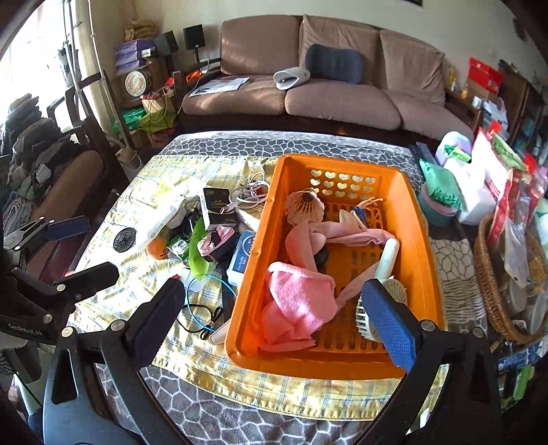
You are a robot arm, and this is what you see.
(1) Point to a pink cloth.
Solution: [298, 301]
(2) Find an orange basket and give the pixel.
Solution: [249, 274]
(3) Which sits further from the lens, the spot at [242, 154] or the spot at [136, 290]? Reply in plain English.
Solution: The farther one is the spot at [242, 154].
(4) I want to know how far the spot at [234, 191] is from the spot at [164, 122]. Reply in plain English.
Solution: That's roughly 118.7cm.
